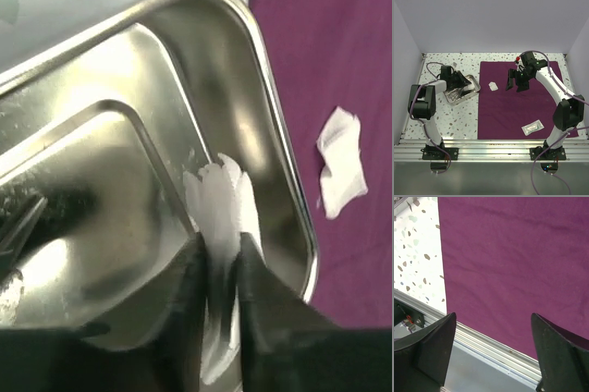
Does the steel tray located at x=267, y=110 lie closer than 94 mm to the tips of the claw? (Y/N)
Y
